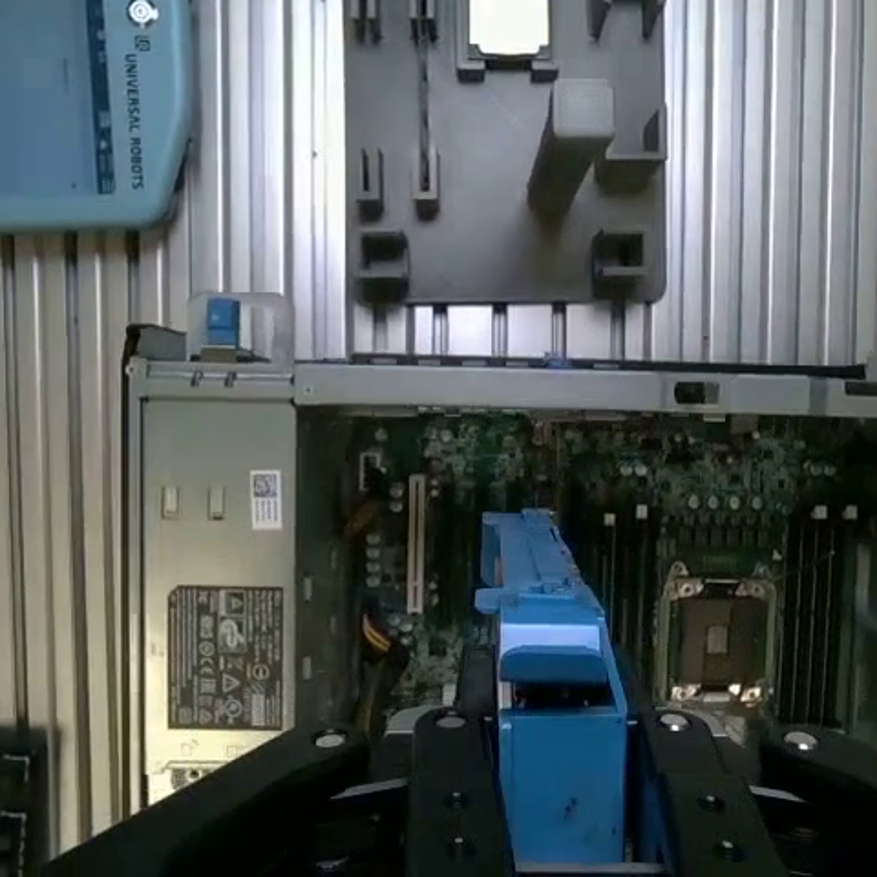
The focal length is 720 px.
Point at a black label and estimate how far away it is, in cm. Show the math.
Pixel: (225, 631)
Edge pixels: (225, 587), (225, 728)
Size in the image = 728 - 587 = 141 px
Physical size: about 6.3 cm
Depth = focal length * physical size / size in the image = 720 * 6.3 / 141 = 32.2 cm
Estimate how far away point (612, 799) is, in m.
0.112
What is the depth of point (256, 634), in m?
0.313
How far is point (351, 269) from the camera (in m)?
0.467
